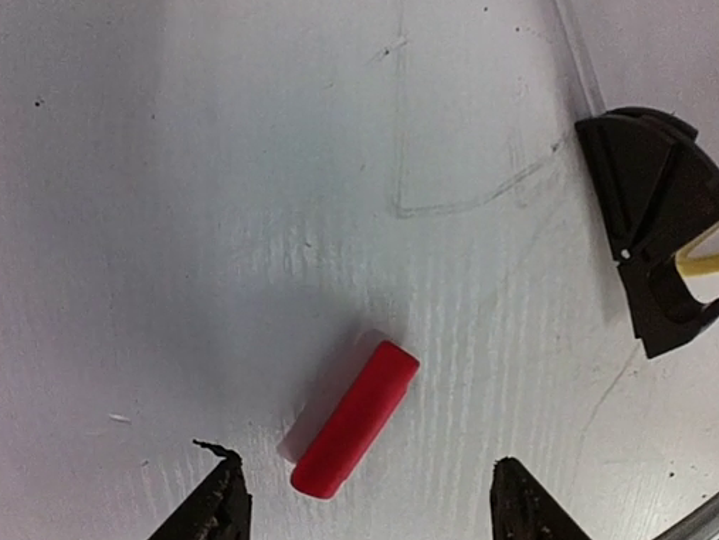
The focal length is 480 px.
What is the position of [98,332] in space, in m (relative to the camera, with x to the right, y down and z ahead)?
(-0.057, 0.014, 0.096)

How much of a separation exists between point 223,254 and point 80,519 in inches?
3.26

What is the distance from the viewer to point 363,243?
4.35 inches

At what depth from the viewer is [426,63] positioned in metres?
0.106

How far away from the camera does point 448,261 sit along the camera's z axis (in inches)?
4.67

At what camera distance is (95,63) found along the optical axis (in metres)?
0.084

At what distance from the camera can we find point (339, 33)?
0.099 metres

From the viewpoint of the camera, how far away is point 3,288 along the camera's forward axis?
8.7 centimetres

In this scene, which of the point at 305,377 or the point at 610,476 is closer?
the point at 305,377

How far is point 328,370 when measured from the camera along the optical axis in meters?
0.114

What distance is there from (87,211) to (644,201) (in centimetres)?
13.3

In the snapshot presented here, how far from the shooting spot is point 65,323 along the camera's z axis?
9.3cm

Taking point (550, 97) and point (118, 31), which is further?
point (550, 97)

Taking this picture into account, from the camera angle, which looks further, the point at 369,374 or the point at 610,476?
the point at 610,476

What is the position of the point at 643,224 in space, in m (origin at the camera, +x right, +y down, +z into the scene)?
(0.075, -0.011, 0.113)

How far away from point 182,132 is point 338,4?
4.5cm

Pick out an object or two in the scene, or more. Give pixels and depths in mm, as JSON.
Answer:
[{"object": "red cap", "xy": [352, 418], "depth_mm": 113}]

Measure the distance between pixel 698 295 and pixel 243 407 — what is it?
0.172 metres
